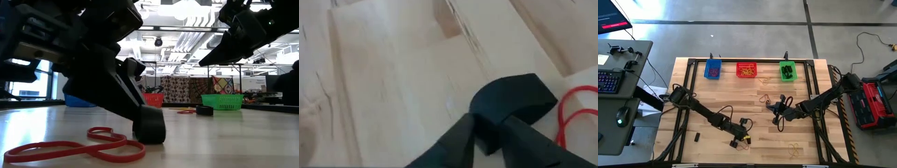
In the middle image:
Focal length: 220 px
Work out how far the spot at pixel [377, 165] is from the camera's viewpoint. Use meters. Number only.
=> 0.118
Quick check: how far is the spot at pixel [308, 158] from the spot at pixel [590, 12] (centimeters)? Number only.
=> 20.1
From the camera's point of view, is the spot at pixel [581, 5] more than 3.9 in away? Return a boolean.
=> true
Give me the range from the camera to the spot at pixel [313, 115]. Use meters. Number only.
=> 0.137
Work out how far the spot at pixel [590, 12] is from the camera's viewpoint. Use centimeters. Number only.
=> 15.2
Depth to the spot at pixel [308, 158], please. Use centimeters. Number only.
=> 12.4
